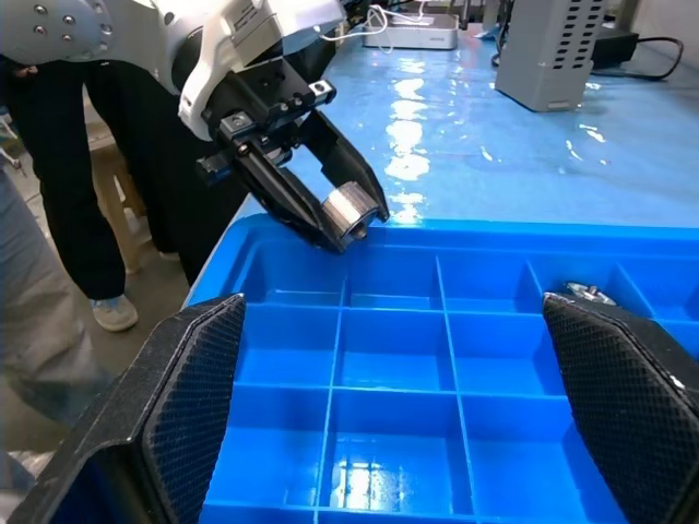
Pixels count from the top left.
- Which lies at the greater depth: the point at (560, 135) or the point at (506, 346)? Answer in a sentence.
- Out of the point at (560, 135) and the point at (506, 346), the one further from the camera is the point at (560, 135).
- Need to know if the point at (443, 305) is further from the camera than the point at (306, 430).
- Yes.
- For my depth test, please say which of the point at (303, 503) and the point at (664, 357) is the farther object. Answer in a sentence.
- When the point at (303, 503) and the point at (664, 357) are compared by camera distance, the farther is the point at (303, 503).
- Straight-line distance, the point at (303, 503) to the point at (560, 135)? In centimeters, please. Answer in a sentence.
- The estimated distance from the point at (560, 135) to the point at (303, 503) is 50.9cm.
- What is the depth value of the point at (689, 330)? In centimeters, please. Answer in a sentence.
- The point at (689, 330) has a depth from the camera of 20.6cm.
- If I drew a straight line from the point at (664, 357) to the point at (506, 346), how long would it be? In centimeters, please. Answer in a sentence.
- A string stretched from the point at (664, 357) to the point at (506, 346) would measure 15.9cm.
